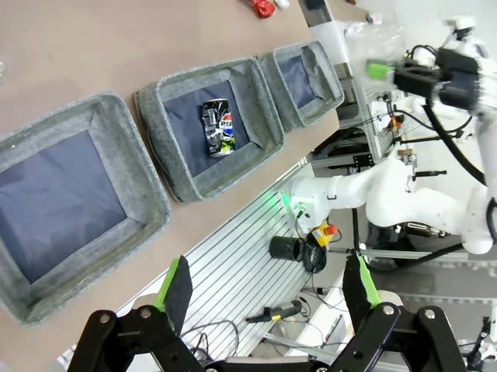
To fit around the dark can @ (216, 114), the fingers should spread 5.5 cm.
